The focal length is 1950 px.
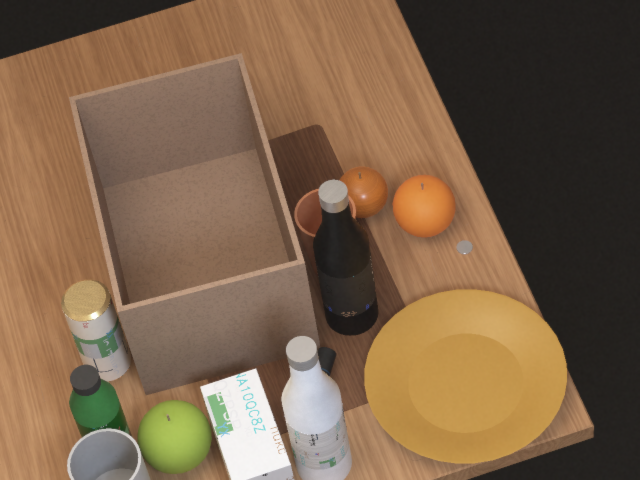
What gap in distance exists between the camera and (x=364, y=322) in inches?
84.82

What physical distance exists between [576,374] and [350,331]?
37.84 inches

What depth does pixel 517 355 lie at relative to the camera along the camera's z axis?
2.127 metres

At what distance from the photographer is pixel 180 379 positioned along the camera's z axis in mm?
2142

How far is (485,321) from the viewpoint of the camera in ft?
7.057

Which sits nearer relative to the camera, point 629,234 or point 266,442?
point 266,442

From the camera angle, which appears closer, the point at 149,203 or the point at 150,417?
the point at 150,417

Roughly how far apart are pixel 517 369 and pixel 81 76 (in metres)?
0.689

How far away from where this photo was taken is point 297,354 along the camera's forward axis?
1.891m

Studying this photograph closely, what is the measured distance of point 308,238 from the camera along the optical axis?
2138 mm

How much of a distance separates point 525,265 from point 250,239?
100.6 cm

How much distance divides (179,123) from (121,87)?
10.1 cm

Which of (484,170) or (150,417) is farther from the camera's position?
(484,170)

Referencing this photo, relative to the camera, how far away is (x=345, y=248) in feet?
6.705

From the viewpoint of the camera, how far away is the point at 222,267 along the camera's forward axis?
2.235 m

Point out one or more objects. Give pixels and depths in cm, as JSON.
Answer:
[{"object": "plate", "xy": [465, 376], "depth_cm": 212.0}]

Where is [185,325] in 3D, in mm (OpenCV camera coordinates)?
(-142, 90, 2061)

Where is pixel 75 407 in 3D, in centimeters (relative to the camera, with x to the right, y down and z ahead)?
(-25.3, 17.3, 201.7)
